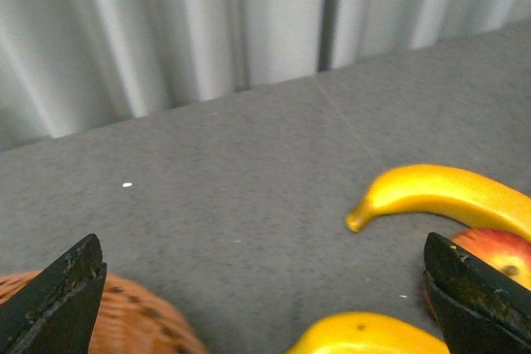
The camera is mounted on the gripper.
the banana near 365,346 distance from fingertips:
0.182 m.
